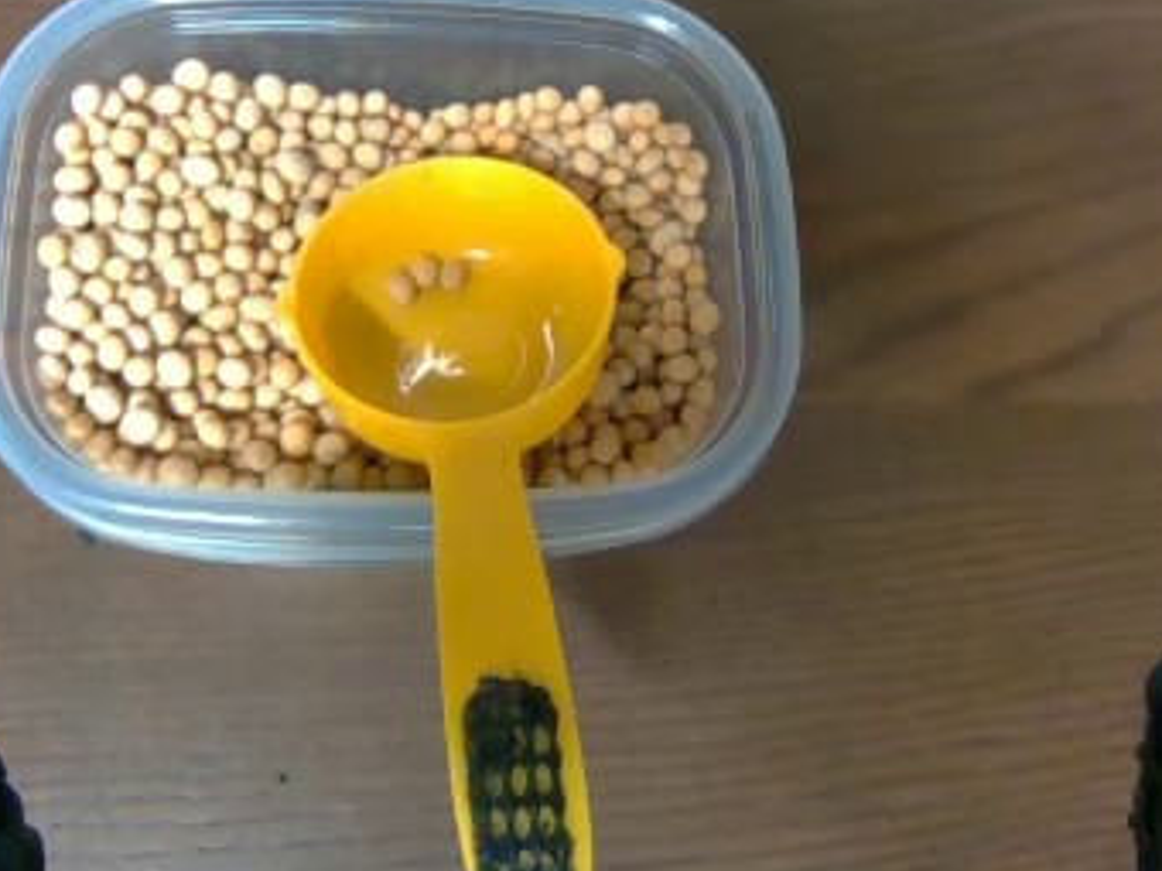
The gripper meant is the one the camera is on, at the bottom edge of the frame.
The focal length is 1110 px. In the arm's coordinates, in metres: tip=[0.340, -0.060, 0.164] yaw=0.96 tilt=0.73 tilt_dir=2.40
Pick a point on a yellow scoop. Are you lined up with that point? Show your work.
Yellow scoop: at (459, 370)
Going straight down, the gripper lands at: (479, 795)
Offset right in the picture: about -0.004 m
Offset up in the picture: about 0.086 m
Picture right, in the arm's axes = (cos(yaw), sin(yaw)) = (cos(0.96), sin(0.96)) = (0.574, 0.819)
Picture up, in the arm's axes = (-sin(yaw), cos(yaw)) = (-0.819, 0.574)
Move = offset right * picture right + offset up * picture up = -0.004 * (0.574, 0.819) + 0.086 * (-0.819, 0.574) = (-0.073, 0.046) m
Goal = tip + move = (0.340, -0.060) + (-0.073, 0.046) = (0.267, -0.014) m
Length of the move = sqrt((-0.073)^2 + 0.046^2) = 0.086 m
Lined up (within 0.02 m)? 0.086 >= 0.02, so no
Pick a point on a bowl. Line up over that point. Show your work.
Bowl: at (435, 35)
Going straight down, the gripper lands at: (479, 795)
Offset right in the picture: about -0.012 m
Offset up in the picture: about 0.155 m
Picture right, in the arm's axes = (cos(yaw), sin(yaw)) = (cos(0.96), sin(0.96)) = (0.574, 0.819)
Picture up, in the arm's axes = (-sin(yaw), cos(yaw)) = (-0.819, 0.574)
Move = offset right * picture right + offset up * picture up = -0.012 * (0.574, 0.819) + 0.155 * (-0.819, 0.574) = (-0.134, 0.079) m
Goal = tip + move = (0.340, -0.060) + (-0.134, 0.079) = (0.206, 0.019) m
Length of the move = sqrt((-0.134)^2 + 0.079^2) = 0.156 m
Already lined up (within 0.02 m)? 0.156 >= 0.02, so no
